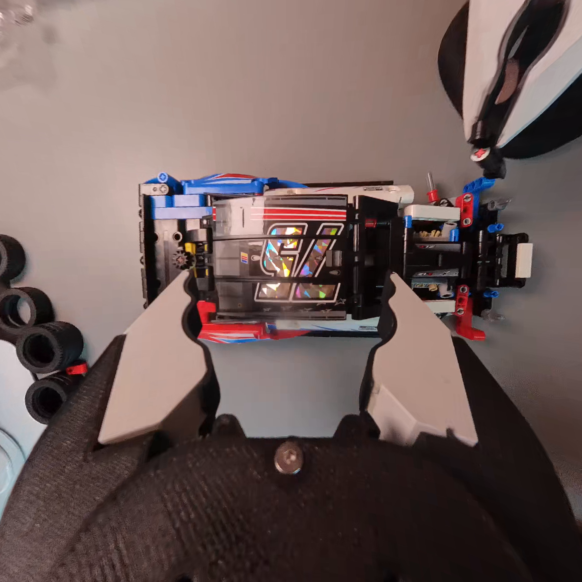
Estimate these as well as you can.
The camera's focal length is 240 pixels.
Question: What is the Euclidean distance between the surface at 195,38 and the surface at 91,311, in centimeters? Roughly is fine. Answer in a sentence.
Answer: The distance from the surface at 195,38 to the surface at 91,311 is 25 centimetres.

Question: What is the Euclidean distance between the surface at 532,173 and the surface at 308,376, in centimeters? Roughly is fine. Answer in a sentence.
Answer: The distance from the surface at 532,173 to the surface at 308,376 is 24 centimetres.

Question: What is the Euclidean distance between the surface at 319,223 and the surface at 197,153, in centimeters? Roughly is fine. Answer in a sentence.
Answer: The distance from the surface at 319,223 to the surface at 197,153 is 14 centimetres.

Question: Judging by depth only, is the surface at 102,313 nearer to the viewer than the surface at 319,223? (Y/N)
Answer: N

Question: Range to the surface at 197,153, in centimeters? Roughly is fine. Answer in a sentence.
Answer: The image puts the surface at 197,153 at a depth of 21 centimetres.

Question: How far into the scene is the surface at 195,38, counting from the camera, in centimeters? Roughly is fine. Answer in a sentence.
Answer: Along the camera's viewing axis, the surface at 195,38 is 20 centimetres out.

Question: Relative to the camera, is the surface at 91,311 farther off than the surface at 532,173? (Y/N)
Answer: Y

